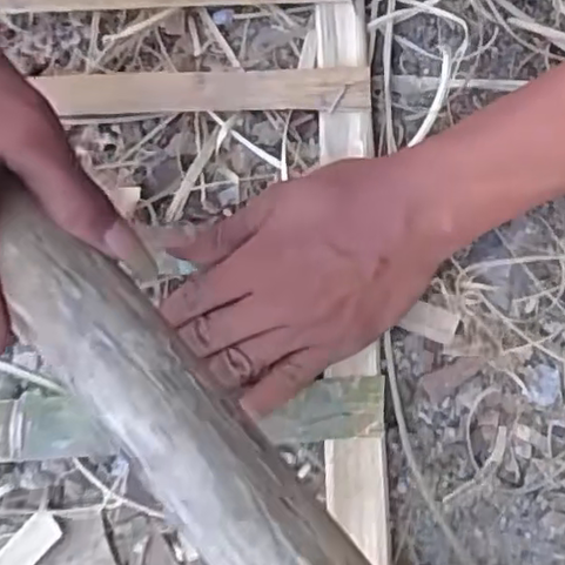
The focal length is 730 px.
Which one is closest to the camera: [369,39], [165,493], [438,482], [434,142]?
[165,493]

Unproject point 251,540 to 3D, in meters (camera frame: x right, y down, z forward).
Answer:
(-0.008, 0.084, 0.263)

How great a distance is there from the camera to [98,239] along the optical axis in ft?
0.945

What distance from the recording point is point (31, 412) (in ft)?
1.256

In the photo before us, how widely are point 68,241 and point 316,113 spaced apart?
16.9 centimetres

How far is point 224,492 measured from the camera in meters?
0.265

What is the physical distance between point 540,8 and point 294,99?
0.159 m

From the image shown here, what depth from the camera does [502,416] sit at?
36.3cm

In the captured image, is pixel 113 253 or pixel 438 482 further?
pixel 438 482

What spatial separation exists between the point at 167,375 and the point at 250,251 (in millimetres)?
94

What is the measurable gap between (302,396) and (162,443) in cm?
11.2

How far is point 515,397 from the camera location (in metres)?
0.362

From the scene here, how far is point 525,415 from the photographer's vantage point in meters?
0.359

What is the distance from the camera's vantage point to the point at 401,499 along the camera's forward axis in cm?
37.1

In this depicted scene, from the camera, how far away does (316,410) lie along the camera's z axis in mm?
365

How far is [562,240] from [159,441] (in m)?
0.224

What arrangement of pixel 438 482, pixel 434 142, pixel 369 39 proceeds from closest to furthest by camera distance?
pixel 434 142 → pixel 438 482 → pixel 369 39

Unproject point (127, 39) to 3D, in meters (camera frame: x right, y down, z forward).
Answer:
(-0.086, -0.139, 0.424)

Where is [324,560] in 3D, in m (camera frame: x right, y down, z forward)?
(0.016, 0.092, 0.263)

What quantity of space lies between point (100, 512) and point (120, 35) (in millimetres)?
251

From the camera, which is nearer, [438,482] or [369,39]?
[438,482]

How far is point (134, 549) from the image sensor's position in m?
0.386
